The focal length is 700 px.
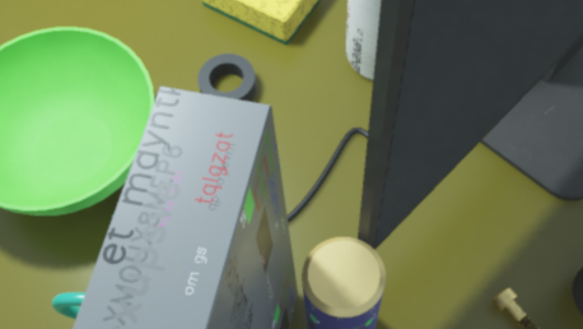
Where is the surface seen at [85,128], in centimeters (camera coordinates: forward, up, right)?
(65.1, 3.3, -19.0)

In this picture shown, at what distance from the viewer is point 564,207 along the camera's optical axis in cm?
59.6

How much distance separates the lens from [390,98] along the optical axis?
1.007 ft

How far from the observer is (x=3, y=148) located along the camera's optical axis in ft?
2.073

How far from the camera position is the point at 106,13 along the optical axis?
0.716m

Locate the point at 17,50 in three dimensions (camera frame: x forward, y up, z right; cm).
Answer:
(63.0, 10.1, -24.4)

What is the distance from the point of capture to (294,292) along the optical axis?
0.549 m

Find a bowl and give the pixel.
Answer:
(50, 121)

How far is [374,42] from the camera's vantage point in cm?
60.8

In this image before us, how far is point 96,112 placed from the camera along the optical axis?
657mm

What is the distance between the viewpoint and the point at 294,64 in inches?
26.62
